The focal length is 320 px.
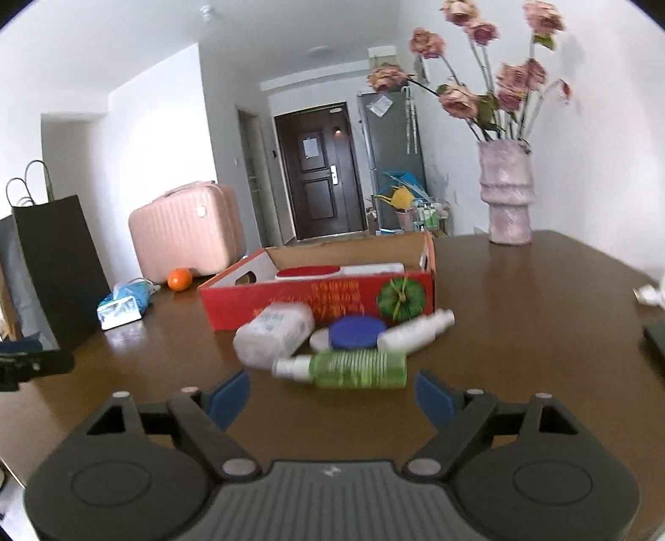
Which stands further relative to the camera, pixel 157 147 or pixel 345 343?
pixel 157 147

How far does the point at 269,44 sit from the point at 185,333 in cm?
364.9

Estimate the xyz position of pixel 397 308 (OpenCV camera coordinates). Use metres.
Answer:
(0.077, 0.044, 0.361)

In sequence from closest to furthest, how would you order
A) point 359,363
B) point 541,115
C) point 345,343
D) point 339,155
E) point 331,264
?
1. point 359,363
2. point 345,343
3. point 331,264
4. point 541,115
5. point 339,155

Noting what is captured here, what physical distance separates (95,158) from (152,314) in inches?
142.97

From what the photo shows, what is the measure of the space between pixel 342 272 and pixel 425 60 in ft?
6.957

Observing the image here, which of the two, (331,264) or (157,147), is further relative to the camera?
(157,147)

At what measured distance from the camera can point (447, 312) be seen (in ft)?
1.114

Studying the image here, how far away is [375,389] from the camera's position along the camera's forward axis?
270 millimetres

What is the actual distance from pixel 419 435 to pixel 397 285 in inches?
7.10

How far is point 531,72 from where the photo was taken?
44.3 cm

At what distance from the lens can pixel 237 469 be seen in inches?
2.01

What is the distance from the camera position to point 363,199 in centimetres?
489.8

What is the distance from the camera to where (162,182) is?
9.348 ft

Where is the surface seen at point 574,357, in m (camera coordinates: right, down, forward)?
(0.245, 0.081, 0.239)

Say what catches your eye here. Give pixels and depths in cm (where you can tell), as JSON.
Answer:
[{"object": "red cardboard box", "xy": [320, 297], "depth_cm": 38.2}, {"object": "white bottle", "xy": [417, 331], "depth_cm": 31.1}, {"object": "clear plastic jar", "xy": [275, 331]}, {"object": "red-and-white brush", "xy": [309, 272]}, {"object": "green spray bottle", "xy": [353, 369], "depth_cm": 26.6}, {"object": "blue lid", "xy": [358, 332], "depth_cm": 33.8}]

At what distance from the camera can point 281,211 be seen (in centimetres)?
470.9

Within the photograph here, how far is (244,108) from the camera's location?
11.751 ft
